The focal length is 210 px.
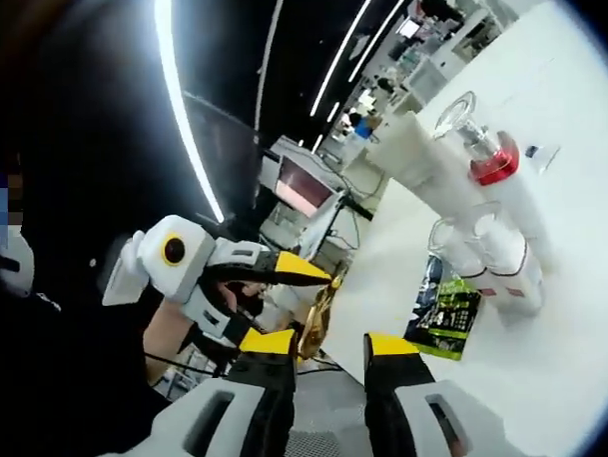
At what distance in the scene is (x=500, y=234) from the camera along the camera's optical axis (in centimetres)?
7.8

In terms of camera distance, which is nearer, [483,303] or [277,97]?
[483,303]

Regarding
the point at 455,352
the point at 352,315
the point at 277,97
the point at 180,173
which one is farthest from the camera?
the point at 277,97

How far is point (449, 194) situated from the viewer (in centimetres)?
12.6

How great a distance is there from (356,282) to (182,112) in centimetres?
207.2

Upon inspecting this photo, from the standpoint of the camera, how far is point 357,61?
12.319 ft

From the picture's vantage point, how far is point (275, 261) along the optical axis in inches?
7.07

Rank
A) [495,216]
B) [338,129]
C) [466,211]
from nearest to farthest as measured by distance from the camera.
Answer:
[495,216], [466,211], [338,129]

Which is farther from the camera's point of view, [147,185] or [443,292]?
[147,185]

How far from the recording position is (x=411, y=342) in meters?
0.217

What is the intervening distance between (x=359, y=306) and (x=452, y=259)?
0.340 metres

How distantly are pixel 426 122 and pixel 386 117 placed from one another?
1.973 meters

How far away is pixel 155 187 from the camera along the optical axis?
229.1cm

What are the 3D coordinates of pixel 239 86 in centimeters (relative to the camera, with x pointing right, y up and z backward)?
(-101.6, 212.2, -252.8)

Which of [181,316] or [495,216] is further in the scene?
[181,316]

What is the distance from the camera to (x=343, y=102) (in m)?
4.550

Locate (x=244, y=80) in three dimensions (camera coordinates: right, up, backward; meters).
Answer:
(-0.942, 2.205, -2.489)

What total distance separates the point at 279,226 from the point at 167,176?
313.1 centimetres

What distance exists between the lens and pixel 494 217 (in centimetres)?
8.0

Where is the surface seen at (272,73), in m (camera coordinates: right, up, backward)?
(-0.623, 2.724, -2.946)

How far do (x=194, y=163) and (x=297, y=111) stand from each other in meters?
3.324

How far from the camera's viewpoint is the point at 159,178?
7.421 feet

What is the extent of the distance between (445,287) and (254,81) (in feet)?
11.708
